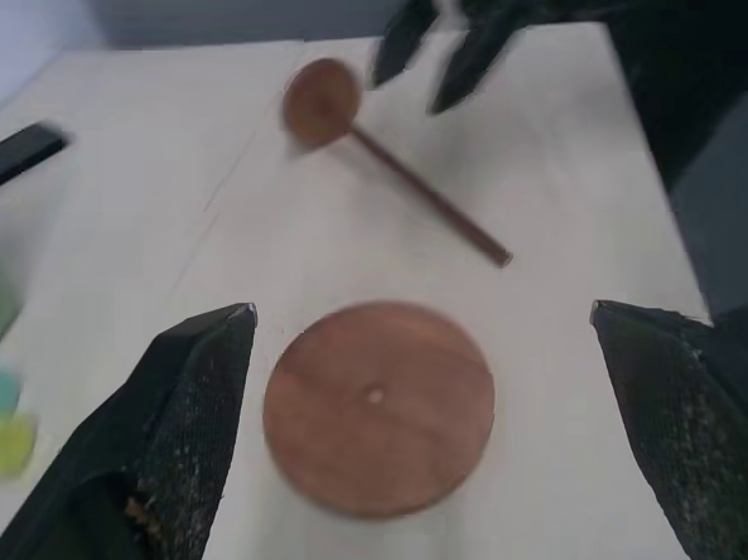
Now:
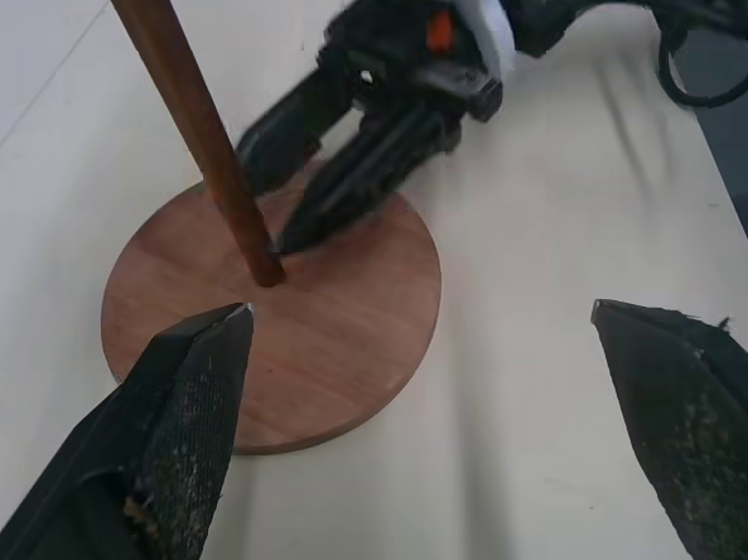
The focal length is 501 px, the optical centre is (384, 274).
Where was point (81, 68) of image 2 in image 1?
[231, 199]
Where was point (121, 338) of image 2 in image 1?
[277, 406]
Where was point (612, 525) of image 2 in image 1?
[609, 556]
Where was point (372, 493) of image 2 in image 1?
[445, 522]
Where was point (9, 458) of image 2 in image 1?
hidden
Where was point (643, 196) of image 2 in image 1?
hidden
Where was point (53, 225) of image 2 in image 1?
hidden
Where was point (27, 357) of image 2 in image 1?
hidden
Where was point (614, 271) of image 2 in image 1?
hidden
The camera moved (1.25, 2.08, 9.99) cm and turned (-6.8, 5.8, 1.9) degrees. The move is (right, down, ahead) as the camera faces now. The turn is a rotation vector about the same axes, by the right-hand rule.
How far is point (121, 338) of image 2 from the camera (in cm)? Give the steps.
In image 1: (277, 406)
Lens distortion: small
Without the rotation = (277, 406) rotated by (6.8, -5.8, -1.9) degrees = (229, 351)
Disparity in x = 229 - 121 = 108 px
Pixels from centre = 229 - 384 = -155 px
Depth = (focal length * move right - pixels from centre * move ahead) / disparity = (501 * 1.25 - (-155) * 9.99) / 108 = (626.25 - (-1548.45)) / 108 = 2174.7 / 108 = 20.1 cm
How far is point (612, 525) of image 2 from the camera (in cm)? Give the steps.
In image 1: (609, 556)
Lens distortion: small
Without the rotation = (609, 556) rotated by (6.8, -5.8, -1.9) degrees = (548, 467)
Disparity in x = 548 - 612 = -64 px
Pixels from centre = 548 - 384 = 164 px
Depth = (focal length * move right - pixels from centre * move ahead) / disparity = (501 * 1.25 - 164 * 9.99) / (-64) = (626.25 - 1638.36) / (-64) = -1012.11 / (-64) = 15.8 cm
